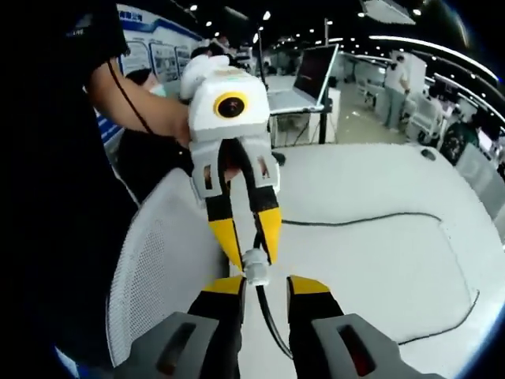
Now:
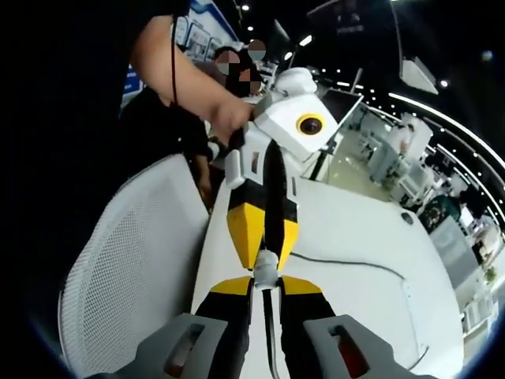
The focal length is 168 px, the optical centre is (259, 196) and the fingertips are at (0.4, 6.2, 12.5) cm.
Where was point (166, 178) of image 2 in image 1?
[172, 193]
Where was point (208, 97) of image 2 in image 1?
[164, 116]
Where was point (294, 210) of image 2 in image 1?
[271, 195]
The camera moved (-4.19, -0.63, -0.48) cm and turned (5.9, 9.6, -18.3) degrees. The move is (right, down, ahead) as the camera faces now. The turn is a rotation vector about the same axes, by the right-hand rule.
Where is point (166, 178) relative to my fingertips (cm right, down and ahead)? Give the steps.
Match in image 1: (172, 193)
Lens distortion: significant, but it mostly cancels in the depth
Without the rotation = (172, 193) rotated by (-5.9, -9.6, 18.3) degrees = (137, 176)
Shift in x = 137 − 166 = -29 px
Pixels from centre = 137 − 259 = -122 px
Depth = (focal length × move right − pixels from centre × move ahead) ÷ shift = (168 × (-4.19) − (-122) × (-0.48)) ÷ (-29) = (-703.92 − 58.56) ÷ (-29) = -762.48 ÷ (-29) = 26.3 cm
Right of the camera ≈ -16.4 cm
Down from the camera ≈ -3.2 cm
From the fingertips = (right, down, depth) − fingertips = (-16.4, -3.2, 26.3) − (0.4, 6.2, 12.5) = (-16.8, -9.4, 13.8) cm
If I closed now, would that point be between the fingertips? no
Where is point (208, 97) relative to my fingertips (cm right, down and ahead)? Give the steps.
Match in image 1: (164, 116)
Lens distortion: too large to triangulate
Depth by eye ≈ 20.0 cm
Right of the camera ≈ -7.2 cm
Down from the camera ≈ -14.0 cm
From the fingertips = (right, down, depth) − fingertips = (-7.2, -14.0, 20.0) − (0.4, 6.2, 12.5) = (-7.6, -20.2, 7.5) cm
If I closed now, would that point be between the fingertips? no
